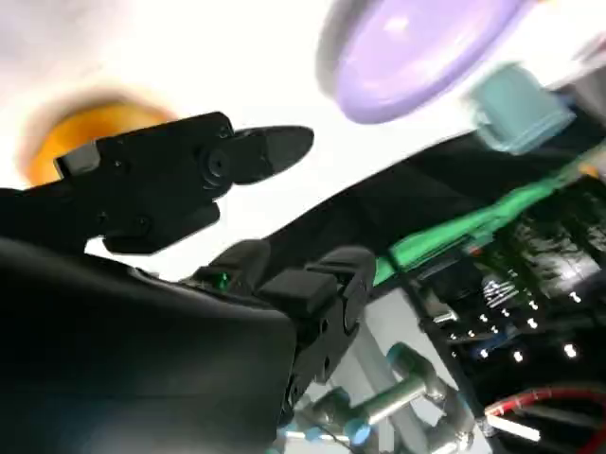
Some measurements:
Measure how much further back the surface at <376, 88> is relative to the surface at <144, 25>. About 158 mm
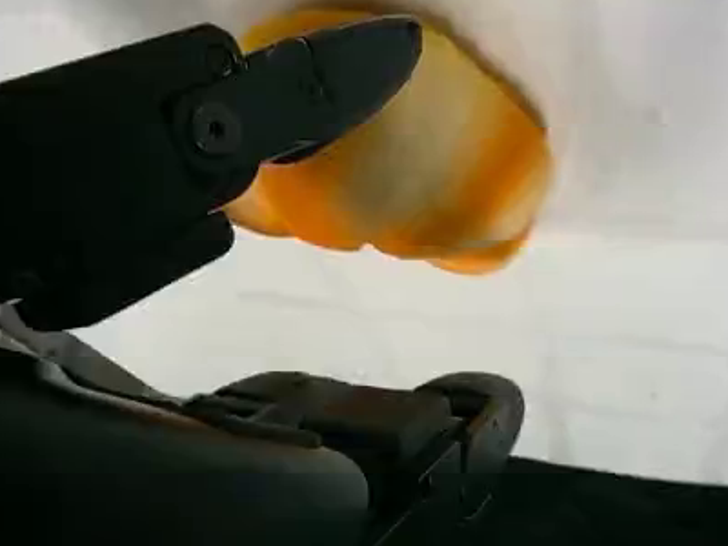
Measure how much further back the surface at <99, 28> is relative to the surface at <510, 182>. About 38 mm
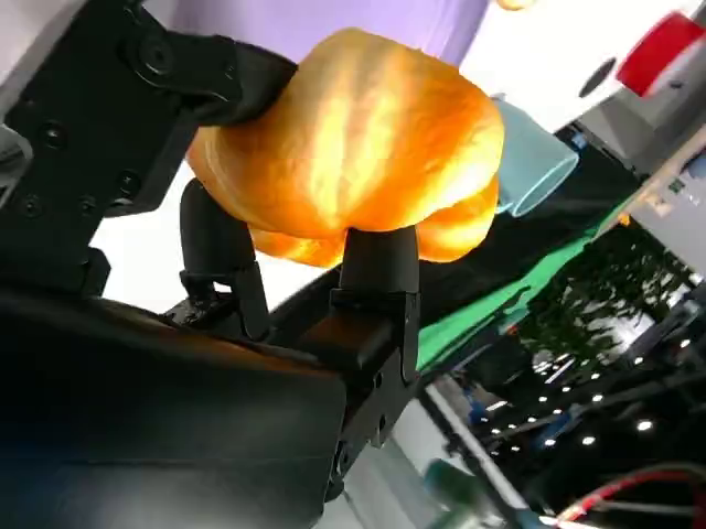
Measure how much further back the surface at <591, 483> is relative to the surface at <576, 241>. About 3340 mm
